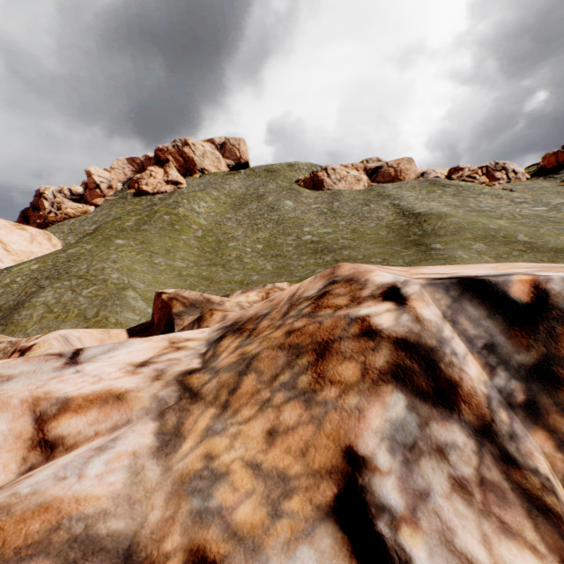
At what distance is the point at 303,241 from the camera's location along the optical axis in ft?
105

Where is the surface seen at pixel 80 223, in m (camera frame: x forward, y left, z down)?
(55.38, 39.54, -11.51)

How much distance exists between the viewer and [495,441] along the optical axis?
2.41 m

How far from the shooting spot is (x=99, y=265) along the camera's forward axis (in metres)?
22.5

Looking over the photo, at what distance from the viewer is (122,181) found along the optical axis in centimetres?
7712

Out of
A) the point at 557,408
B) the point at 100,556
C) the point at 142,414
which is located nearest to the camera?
the point at 100,556

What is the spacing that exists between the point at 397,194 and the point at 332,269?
45.0 metres

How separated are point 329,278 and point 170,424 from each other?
2.95 m

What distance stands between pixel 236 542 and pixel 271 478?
430 mm

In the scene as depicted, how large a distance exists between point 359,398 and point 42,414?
11.5 ft

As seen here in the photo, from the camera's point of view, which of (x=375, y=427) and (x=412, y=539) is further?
(x=375, y=427)

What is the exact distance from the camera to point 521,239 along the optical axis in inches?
818

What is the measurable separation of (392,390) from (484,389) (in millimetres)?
1102

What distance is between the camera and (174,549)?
2.00 m

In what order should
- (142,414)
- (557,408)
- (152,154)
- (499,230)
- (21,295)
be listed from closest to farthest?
1. (557,408)
2. (142,414)
3. (21,295)
4. (499,230)
5. (152,154)

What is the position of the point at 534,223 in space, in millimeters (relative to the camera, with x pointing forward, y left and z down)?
(24500, -21935, -5091)

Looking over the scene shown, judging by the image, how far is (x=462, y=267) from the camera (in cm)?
545

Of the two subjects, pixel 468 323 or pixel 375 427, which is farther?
pixel 468 323

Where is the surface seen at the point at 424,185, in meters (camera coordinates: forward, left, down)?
(46.72, -23.58, -15.99)

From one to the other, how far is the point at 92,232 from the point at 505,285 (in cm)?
4035

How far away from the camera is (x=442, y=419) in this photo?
2342 mm

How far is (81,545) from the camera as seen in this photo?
6.87ft

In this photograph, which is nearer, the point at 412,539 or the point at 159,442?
the point at 412,539
